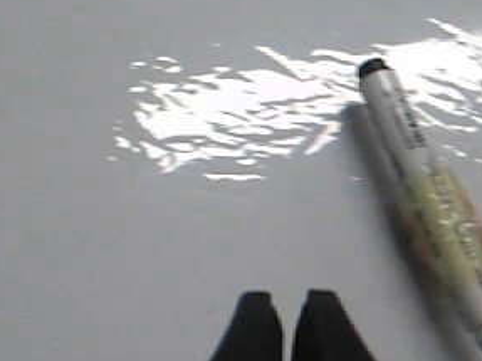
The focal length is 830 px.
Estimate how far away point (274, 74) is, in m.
0.33
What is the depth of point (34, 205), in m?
0.30
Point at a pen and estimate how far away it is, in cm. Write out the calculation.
Position in the image: (434, 200)
Edge pixels: (422, 240), (476, 215)
Apparent span = sqrt((476 - 422)^2 + (240 - 215)^2) = 60 px
Actual span ≈ 2.2 cm
Depth = focal length * actual span / apparent span = 830 * 2.2 / 60 = 30.4 cm
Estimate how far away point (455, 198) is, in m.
0.30
